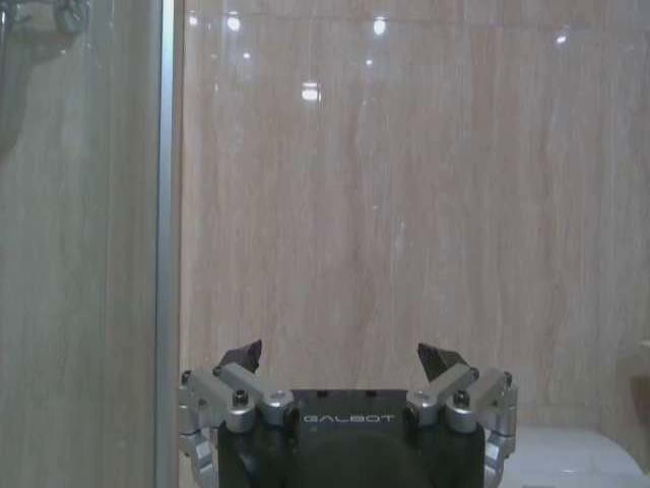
[request] Estimate the camera's range to the point at [108, 72]. [millimetres]
[reply] 659
[request] What distance is the point at [353, 182] from the camera at? [millimetres]
[reply] 687
[request] Distance from the point at [459, 105] to the point at [353, 182]? [millimetres]
[reply] 255
[request] Checking: how far is the point at [211, 347] from my camera right now? [millimetres]
[reply] 676
[request] Determine the distance from the point at [276, 104] to the point at [347, 215]. [millimetres]
[reply] 231
[request] Along the viewing direction, how far away is the point at [347, 215]? [millimetres]
[reply] 684
